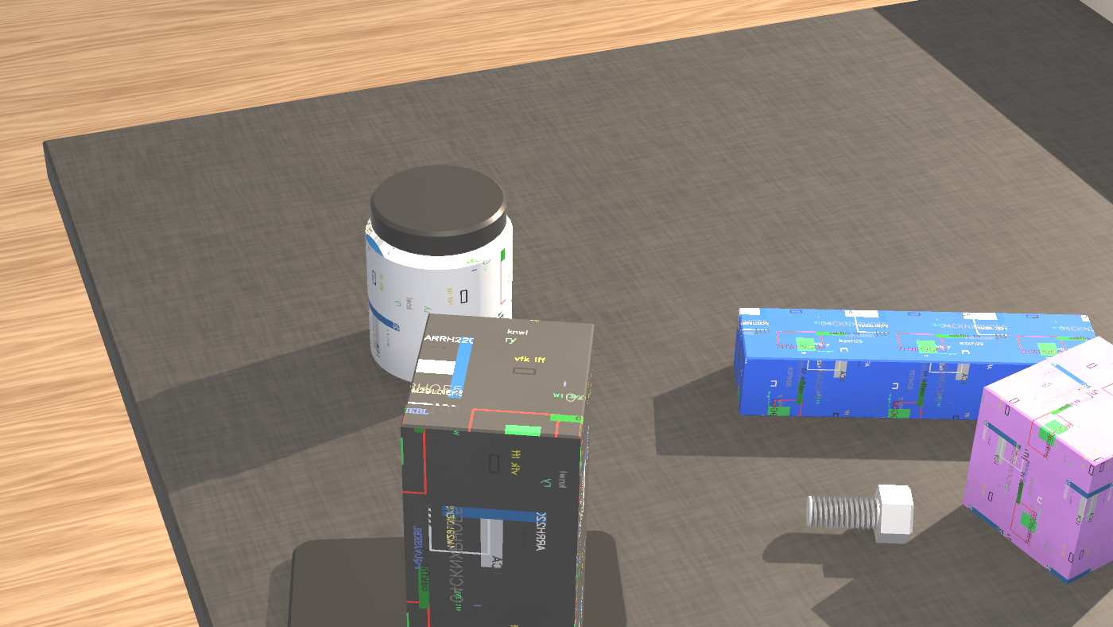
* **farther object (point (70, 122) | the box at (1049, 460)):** Point (70, 122).
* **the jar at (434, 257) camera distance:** 96.4 centimeters.
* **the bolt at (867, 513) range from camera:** 90.9 centimeters.
